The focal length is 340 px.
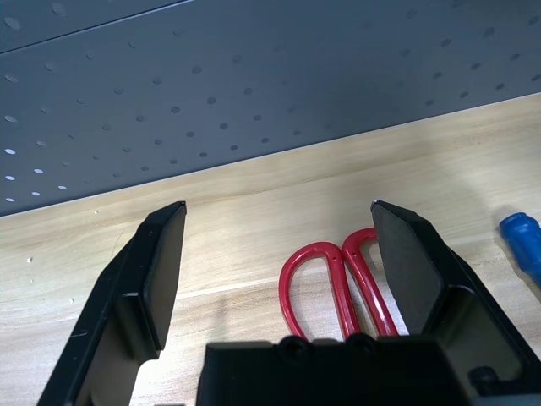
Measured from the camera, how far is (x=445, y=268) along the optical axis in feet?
0.284

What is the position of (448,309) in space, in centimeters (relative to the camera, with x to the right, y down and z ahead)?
(4.6, 2.7, 8.6)

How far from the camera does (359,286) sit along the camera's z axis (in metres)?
0.186

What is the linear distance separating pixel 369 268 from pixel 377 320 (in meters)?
0.033

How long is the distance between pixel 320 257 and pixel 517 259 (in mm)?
104

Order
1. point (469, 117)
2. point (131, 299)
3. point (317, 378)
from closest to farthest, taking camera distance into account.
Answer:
point (317, 378)
point (131, 299)
point (469, 117)

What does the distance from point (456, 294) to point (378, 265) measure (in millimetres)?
117

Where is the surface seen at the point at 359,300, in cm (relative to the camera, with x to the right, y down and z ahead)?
(5.1, 5.5, 19.1)

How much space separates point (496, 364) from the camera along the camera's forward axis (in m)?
0.072

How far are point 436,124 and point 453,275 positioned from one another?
172 mm

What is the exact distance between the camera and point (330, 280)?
7.70 inches

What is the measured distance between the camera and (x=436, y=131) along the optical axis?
0.730ft

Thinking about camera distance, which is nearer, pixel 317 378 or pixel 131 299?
pixel 317 378

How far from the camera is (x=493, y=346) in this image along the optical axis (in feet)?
0.240

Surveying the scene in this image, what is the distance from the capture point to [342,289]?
18.5cm

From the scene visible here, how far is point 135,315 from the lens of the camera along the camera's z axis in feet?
0.270

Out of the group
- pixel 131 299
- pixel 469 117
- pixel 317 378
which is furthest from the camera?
pixel 469 117

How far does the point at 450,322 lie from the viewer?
87 mm

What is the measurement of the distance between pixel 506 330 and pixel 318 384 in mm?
45

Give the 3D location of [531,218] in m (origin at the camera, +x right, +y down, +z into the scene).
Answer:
(0.140, 0.007, 0.177)

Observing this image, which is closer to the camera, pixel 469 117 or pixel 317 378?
pixel 317 378

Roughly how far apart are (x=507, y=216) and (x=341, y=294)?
10.3 centimetres
